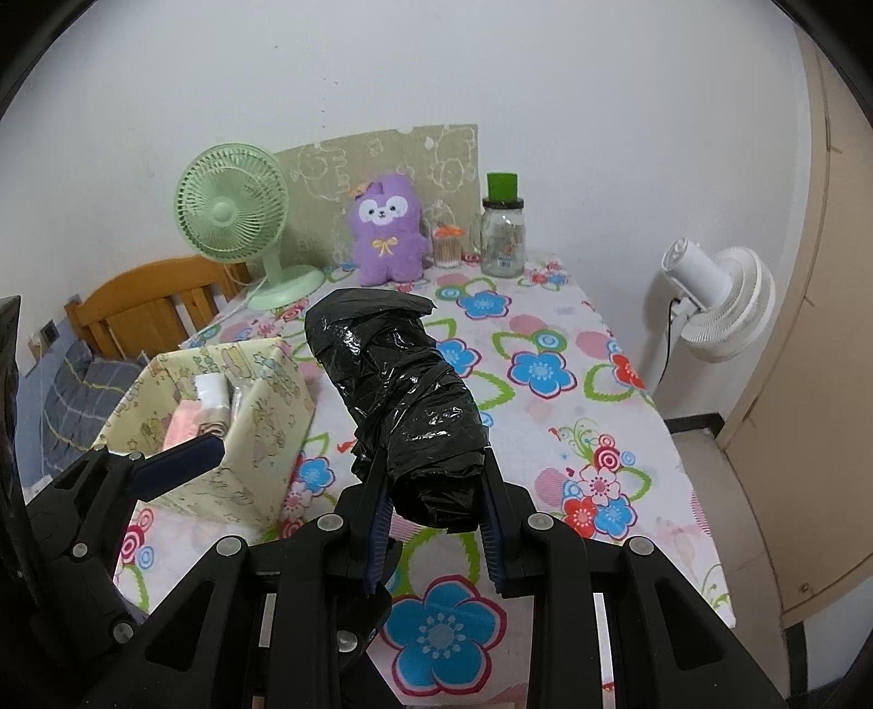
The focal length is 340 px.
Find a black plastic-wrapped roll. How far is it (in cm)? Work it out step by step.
Pixel: (398, 394)
Endpoints: (357, 427), (468, 388)
Apparent size = √((468 - 357)² + (427 - 388)²) = 118 px
Physical size ≈ 4.3 cm
Distance from the camera = focal length × physical size / apparent size = 340 × 4.3 / 118 = 12.4 cm
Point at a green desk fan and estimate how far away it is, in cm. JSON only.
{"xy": [234, 212], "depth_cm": 41.6}
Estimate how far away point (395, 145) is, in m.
0.550
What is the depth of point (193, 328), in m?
0.804
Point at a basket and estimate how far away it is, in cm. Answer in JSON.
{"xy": [273, 415], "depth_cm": 26.1}
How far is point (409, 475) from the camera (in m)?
0.096
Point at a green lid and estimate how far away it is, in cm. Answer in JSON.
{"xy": [502, 187], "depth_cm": 48.5}
